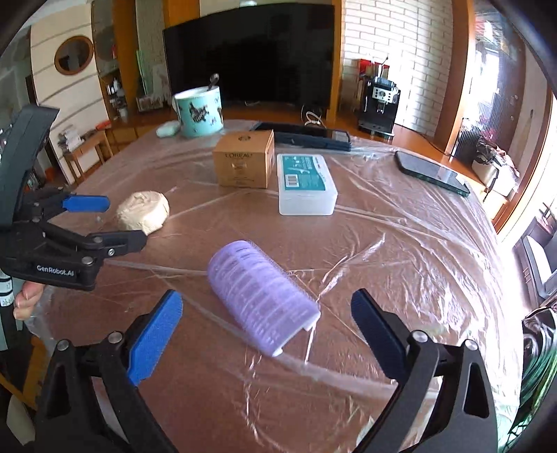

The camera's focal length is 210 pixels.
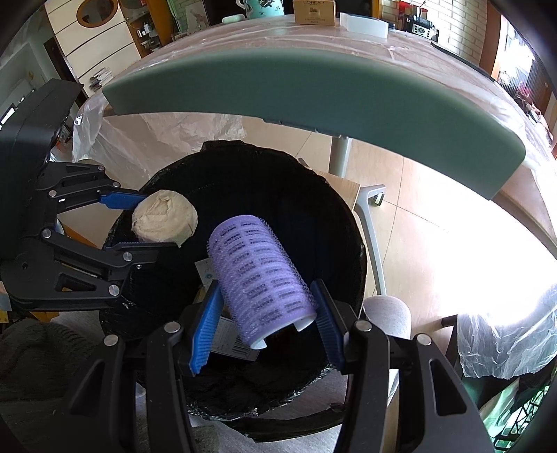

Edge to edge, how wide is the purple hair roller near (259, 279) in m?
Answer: Approximately 0.040 m
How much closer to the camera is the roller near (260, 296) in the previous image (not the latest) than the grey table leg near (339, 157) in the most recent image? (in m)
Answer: 0.493 m
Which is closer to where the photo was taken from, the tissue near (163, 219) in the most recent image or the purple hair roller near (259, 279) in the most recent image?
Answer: The purple hair roller
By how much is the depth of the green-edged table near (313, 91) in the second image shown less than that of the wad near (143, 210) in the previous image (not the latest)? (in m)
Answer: 0.102 m
